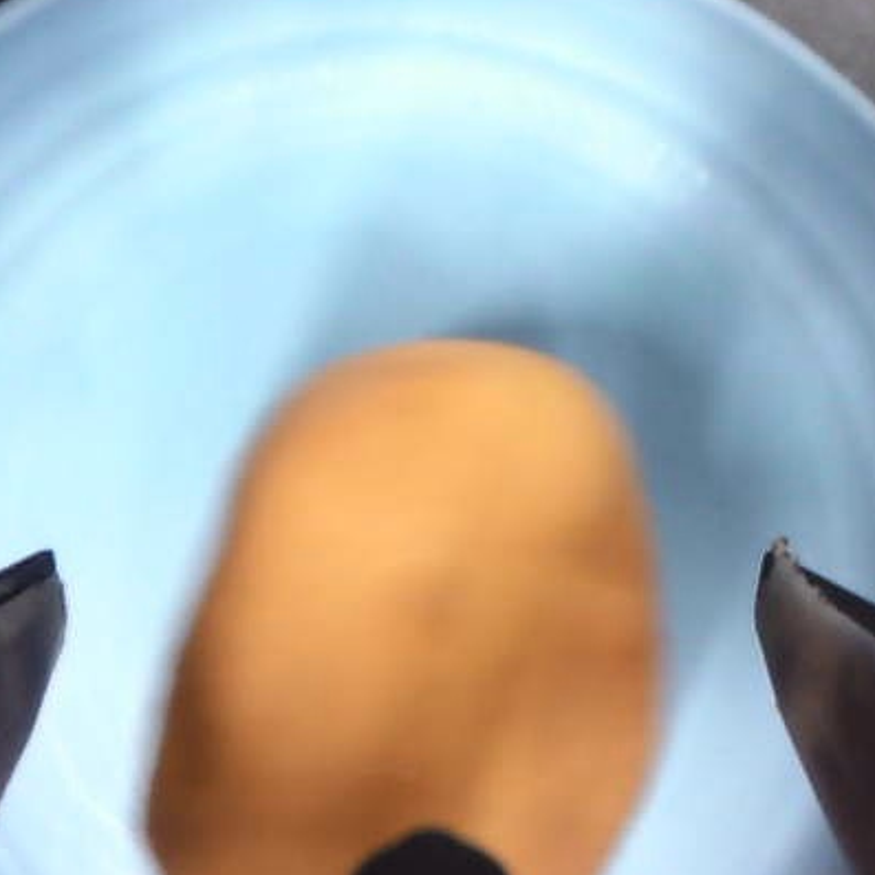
Quick check: fingertips to the plate near (272, 142), along the approach axis, how far? Answer: Around 5.5 cm to go.
Test item: indicate whether the plate near (272, 142) is located left or right of the gripper. Answer: The plate near (272, 142)? left.
Seen from my wrist camera, is the plate near (272, 142) above or below my line, and how far? Answer: A correction of 5.1 cm up.
Please report the left/right offset of the orange-brown oval potato from the gripper. Answer: Looks like 0.1 cm right.
